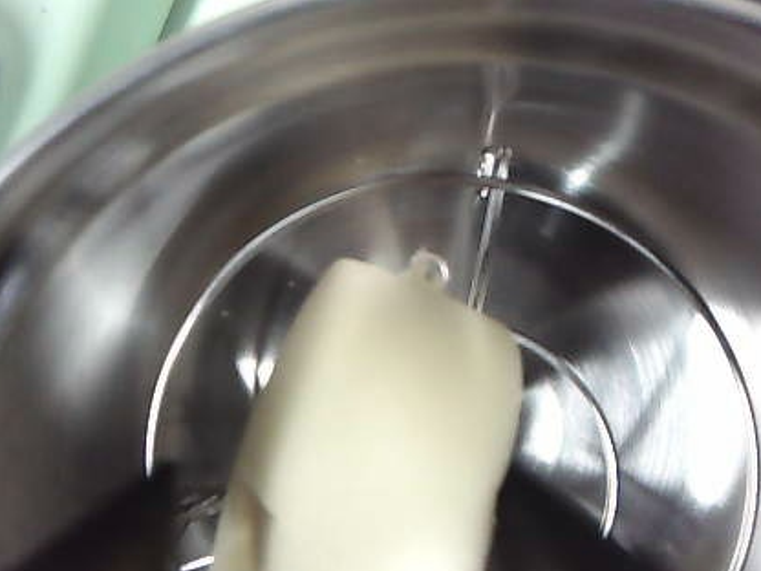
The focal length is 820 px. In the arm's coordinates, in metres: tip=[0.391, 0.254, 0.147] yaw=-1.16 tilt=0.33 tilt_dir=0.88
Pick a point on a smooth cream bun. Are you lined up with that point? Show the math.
Smooth cream bun: pixel (370, 484)
Where the gripper would land: (337, 486)
Gap right in the picture ≈ 0.006 m
Gap up in the picture ≈ 0.006 m
Picture right, in the arm's axes = (cos(yaw), sin(yaw)) = (cos(-1.16), sin(-1.16)) = (0.399, -0.917)
Picture up, in the arm's axes = (-sin(yaw), cos(yaw)) = (0.917, 0.399)
Move = gap right * picture right + gap up * picture up = 0.006 * (0.399, -0.917) + 0.006 * (0.917, 0.399) = (0.008, -0.003) m
Goal = tip + move = (0.391, 0.254) + (0.008, -0.003) = (0.399, 0.251) m
Length of the move = sqrt(0.008^2 + (-0.003)^2) = 0.009 m
Lined up (within 0.02 m)? 0.009 < 0.02, so yes
